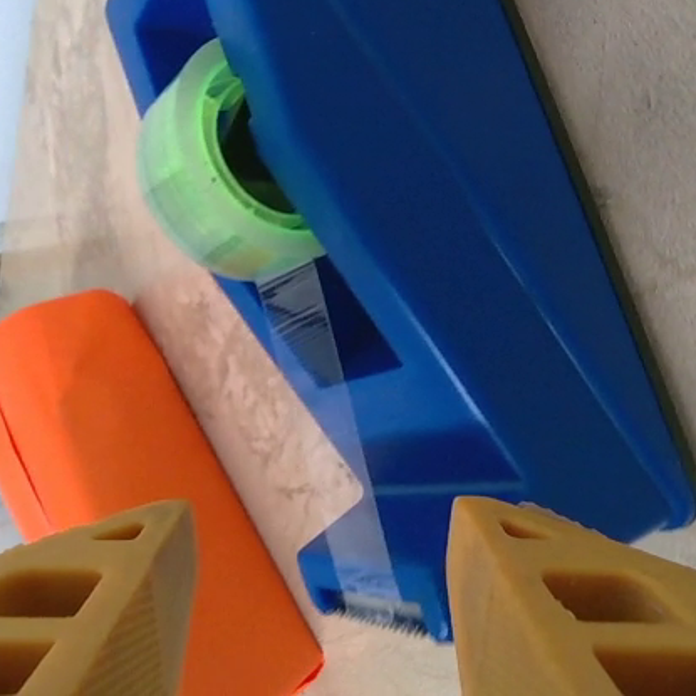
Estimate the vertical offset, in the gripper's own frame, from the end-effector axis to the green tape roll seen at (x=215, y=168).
1.6 in up
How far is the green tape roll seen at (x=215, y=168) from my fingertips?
~2.4 in
